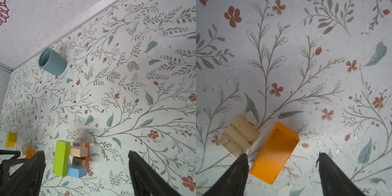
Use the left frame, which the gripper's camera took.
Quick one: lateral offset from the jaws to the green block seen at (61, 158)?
Left 2.0 in.
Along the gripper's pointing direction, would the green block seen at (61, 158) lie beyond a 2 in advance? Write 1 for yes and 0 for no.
1
